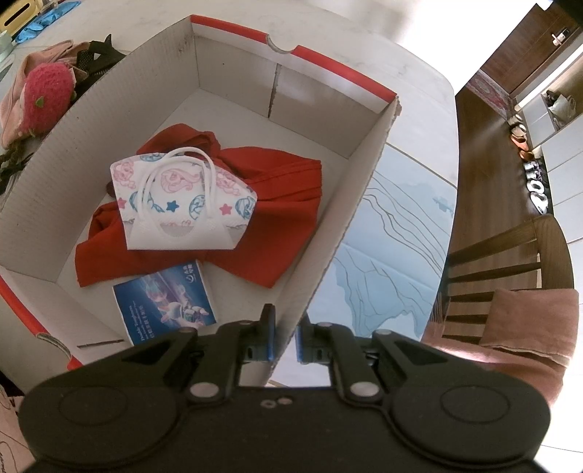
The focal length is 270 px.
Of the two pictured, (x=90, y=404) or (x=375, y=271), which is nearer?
(x=90, y=404)

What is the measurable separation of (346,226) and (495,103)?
106.94 inches

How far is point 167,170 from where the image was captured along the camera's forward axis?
0.576 feet

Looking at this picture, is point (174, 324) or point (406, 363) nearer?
point (406, 363)

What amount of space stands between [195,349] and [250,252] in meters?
0.141

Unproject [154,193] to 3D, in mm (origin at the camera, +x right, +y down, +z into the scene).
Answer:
(-94, -41, 171)

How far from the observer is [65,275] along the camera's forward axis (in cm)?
19.9

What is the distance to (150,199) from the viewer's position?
16.9 cm

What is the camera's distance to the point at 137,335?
0.587 ft

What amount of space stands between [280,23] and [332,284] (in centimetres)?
41.7

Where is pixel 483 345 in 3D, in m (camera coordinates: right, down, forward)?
(0.395, 0.191, 0.420)

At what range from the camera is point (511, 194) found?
4.528 feet

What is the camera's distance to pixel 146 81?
18.7 cm

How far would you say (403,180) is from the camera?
0.943 ft

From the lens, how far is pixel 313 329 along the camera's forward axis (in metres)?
0.102

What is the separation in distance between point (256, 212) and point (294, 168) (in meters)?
0.054

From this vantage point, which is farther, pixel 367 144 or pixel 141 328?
pixel 367 144
